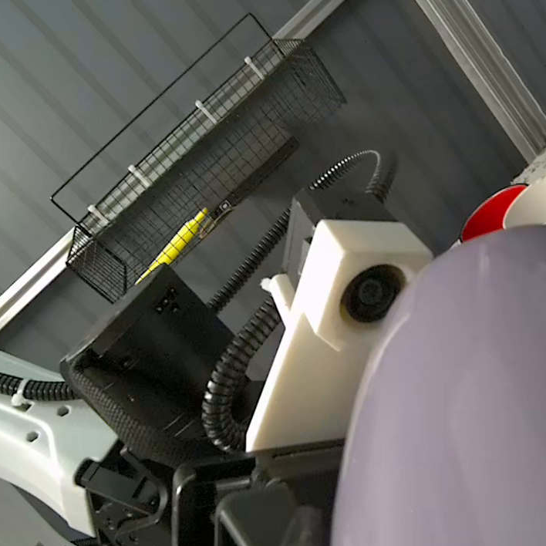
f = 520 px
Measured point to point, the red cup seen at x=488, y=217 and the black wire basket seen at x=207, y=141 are 40 centimetres apart.
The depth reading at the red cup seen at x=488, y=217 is 57 centimetres.
